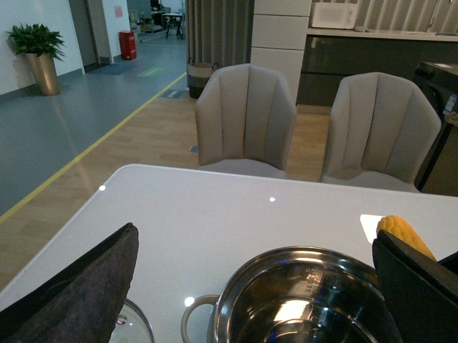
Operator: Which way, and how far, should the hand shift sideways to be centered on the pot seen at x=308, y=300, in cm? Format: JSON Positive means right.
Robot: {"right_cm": 10.2}
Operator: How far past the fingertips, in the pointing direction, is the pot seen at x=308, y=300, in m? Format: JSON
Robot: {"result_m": 0.177}
